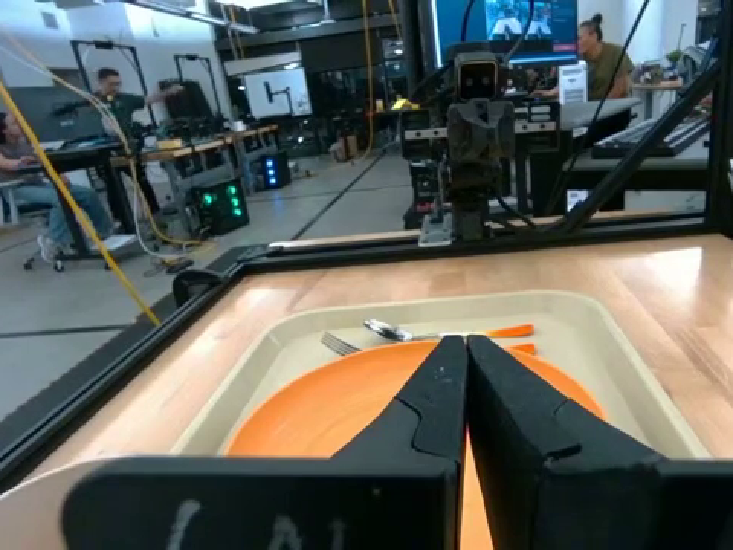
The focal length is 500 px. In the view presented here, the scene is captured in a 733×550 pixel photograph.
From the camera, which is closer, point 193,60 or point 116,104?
point 116,104

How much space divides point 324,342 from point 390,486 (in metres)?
0.52

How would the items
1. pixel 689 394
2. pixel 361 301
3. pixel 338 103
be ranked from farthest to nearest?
pixel 338 103 > pixel 361 301 > pixel 689 394

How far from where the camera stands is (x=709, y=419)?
32.8 centimetres

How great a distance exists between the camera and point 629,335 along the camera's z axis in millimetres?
459

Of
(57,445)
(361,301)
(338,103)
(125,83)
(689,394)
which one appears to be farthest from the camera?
(338,103)

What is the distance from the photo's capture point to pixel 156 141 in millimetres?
4976

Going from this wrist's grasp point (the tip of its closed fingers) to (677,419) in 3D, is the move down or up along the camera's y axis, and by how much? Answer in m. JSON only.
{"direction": "down", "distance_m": 0.074}

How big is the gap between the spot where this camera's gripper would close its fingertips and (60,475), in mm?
203

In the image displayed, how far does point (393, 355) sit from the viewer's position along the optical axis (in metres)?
0.44

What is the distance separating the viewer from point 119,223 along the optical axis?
5260 millimetres

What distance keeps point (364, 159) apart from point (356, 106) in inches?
26.92

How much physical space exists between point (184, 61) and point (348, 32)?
1877 millimetres

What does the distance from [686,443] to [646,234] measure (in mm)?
517

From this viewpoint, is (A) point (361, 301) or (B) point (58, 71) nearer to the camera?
(A) point (361, 301)

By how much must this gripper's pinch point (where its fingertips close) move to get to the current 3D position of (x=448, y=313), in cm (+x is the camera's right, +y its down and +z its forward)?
(7.2, 2.4, 44.6)

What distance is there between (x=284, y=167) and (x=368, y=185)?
1220 mm

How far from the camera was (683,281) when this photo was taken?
0.55 meters

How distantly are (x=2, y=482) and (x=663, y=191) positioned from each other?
1.09 metres

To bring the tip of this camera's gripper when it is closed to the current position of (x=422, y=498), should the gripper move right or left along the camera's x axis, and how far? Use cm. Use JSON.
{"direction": "left", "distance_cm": 1.7}

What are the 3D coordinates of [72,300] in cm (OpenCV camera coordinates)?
(-226.0, 19.6, 404.5)

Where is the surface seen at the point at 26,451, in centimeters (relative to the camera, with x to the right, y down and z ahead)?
(-28.1, 14.7, 43.6)

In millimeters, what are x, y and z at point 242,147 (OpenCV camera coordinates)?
(-1431, -1484, 5941)

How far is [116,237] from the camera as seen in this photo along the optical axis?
5306 millimetres

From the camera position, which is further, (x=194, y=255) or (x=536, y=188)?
(x=194, y=255)

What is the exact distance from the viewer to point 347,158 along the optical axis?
6319 mm

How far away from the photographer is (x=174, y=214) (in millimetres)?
5417
